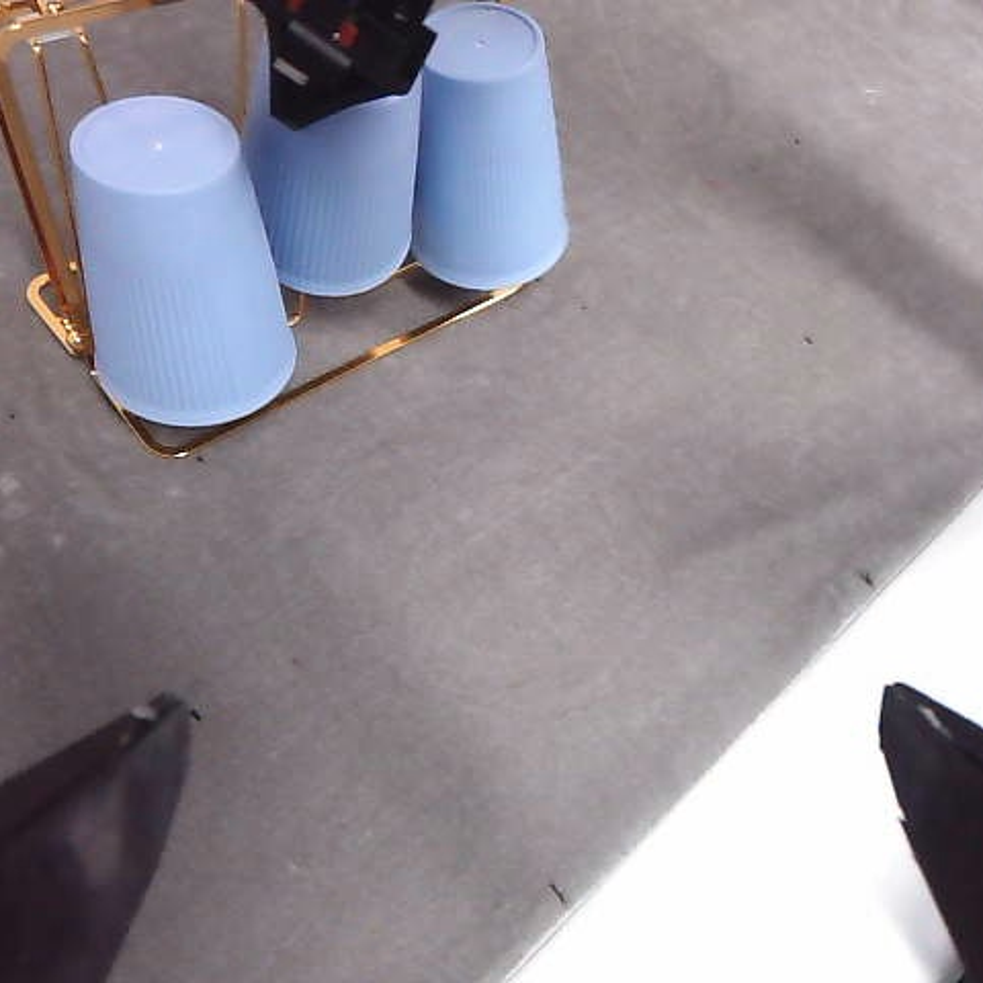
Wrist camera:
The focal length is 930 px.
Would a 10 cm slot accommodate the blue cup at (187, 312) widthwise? yes
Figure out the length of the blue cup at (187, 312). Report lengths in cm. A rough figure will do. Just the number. 13
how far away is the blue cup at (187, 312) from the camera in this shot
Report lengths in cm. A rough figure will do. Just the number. 35
